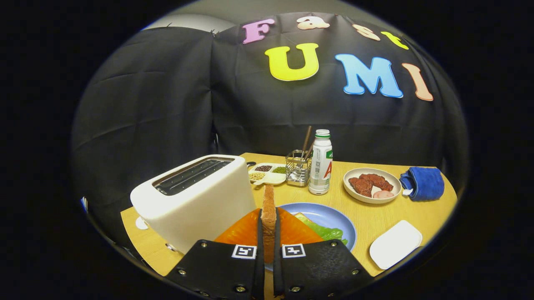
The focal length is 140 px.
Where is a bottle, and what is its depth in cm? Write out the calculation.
Pixel: (321, 166)
Edges: (311, 160), (332, 163)
Apparent size = √((332 - 311)² + (163 - 160)²) = 21 px
Physical size ≈ 5.4 cm
Depth = focal length × physical size / apparent size = 140 × 5.4 / 21 = 36.0 cm
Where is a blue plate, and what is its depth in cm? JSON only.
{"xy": [329, 214], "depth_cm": 24.8}
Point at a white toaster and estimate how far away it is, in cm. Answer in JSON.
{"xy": [196, 196], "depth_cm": 13.5}
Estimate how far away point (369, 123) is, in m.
0.505
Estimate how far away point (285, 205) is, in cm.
28.2
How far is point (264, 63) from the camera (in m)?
0.593
